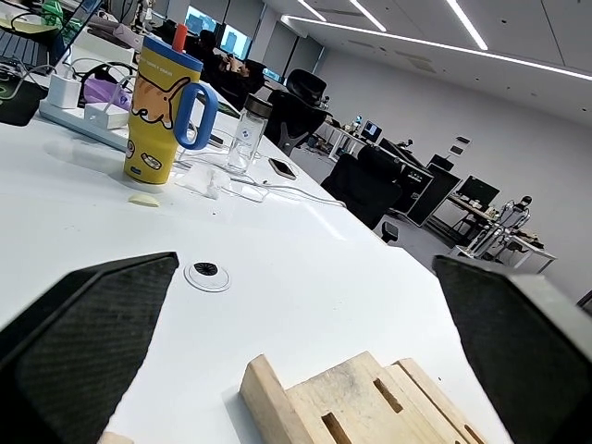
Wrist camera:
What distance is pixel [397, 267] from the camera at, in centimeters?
Depth: 68.9 centimeters.

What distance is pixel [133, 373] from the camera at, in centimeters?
Depth: 7.0 centimeters.

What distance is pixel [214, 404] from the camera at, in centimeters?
Depth: 23.1 centimeters.

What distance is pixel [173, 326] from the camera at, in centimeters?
Depth: 27.4 centimeters.

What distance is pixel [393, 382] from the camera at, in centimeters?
Depth: 31.1 centimeters.

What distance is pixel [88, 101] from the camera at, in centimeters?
Depth: 55.2 centimeters.

